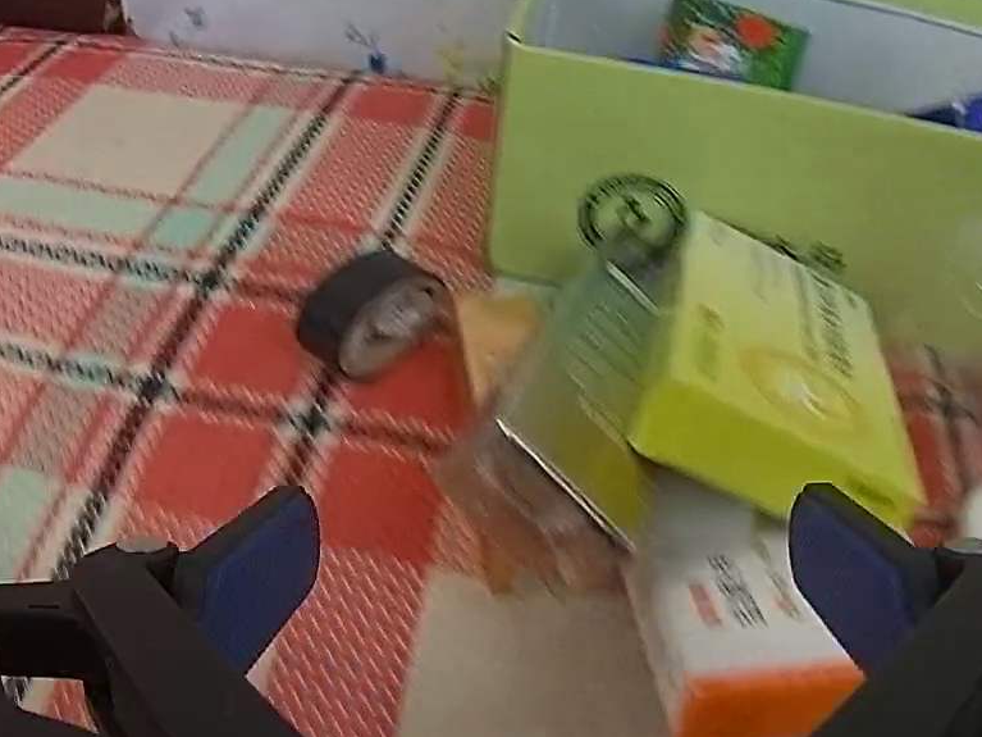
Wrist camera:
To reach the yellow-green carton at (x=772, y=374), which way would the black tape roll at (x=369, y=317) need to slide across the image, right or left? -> Right.
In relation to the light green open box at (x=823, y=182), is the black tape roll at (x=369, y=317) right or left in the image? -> Left.
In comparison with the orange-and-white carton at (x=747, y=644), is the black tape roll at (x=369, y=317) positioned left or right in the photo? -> Left.
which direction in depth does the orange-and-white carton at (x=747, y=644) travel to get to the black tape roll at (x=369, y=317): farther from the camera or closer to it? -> Farther.
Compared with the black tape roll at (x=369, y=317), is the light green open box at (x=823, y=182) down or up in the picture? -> Up.
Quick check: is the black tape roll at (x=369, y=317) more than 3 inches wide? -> No.
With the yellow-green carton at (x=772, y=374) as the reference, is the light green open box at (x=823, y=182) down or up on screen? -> Up.
